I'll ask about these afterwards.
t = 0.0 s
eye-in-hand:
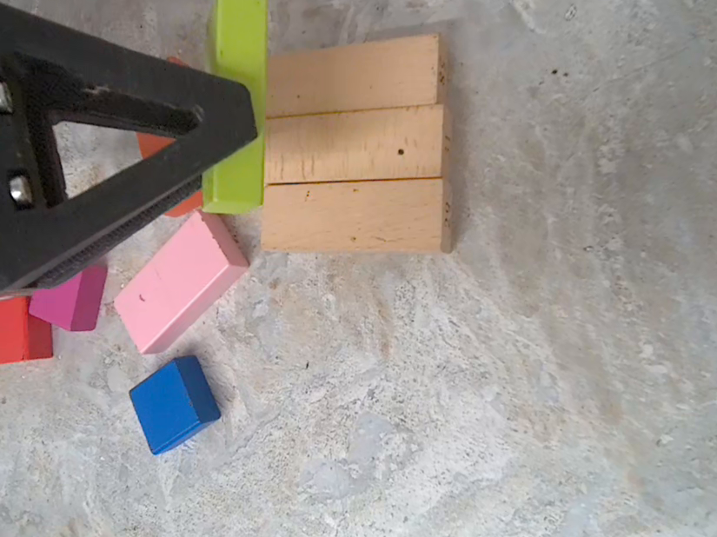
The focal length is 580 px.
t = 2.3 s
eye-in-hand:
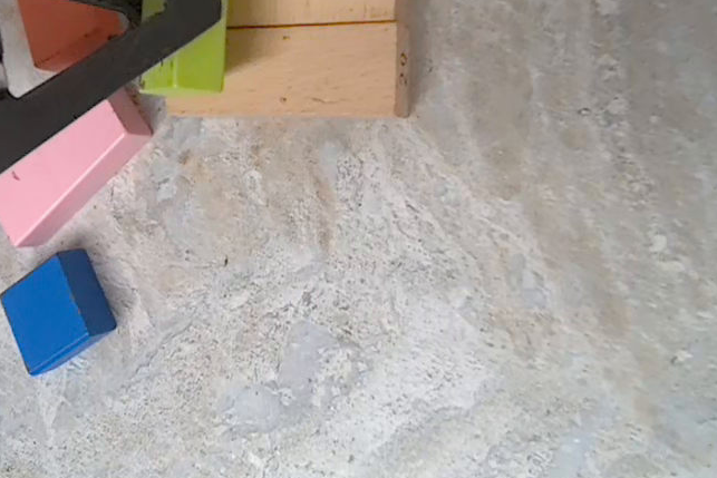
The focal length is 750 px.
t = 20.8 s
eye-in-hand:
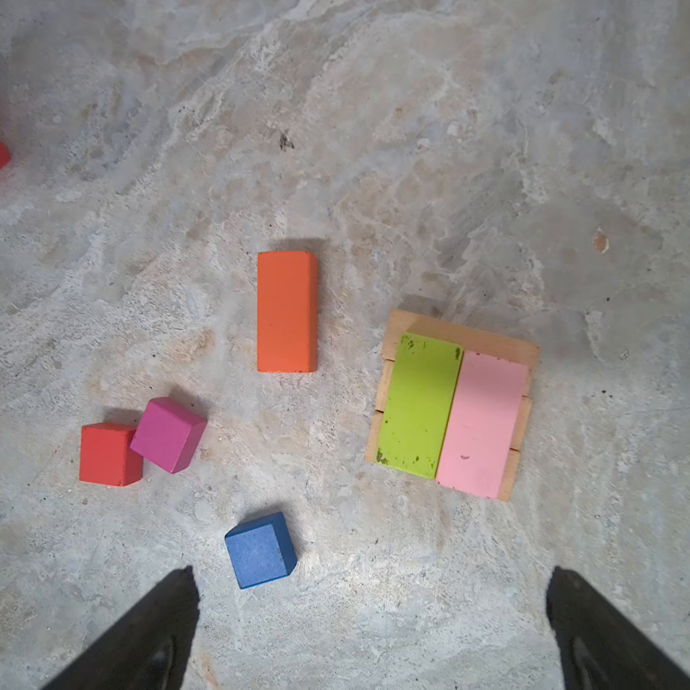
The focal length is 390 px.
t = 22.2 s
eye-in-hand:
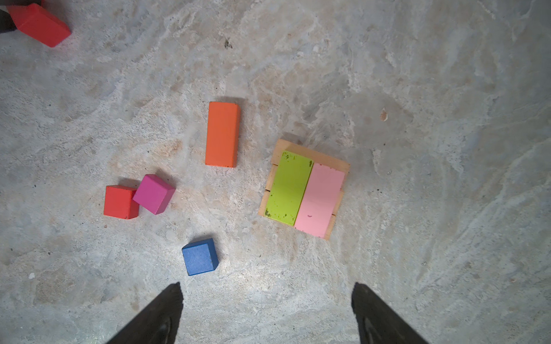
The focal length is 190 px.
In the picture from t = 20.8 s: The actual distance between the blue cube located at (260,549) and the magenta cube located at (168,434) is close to 3.1 inches.
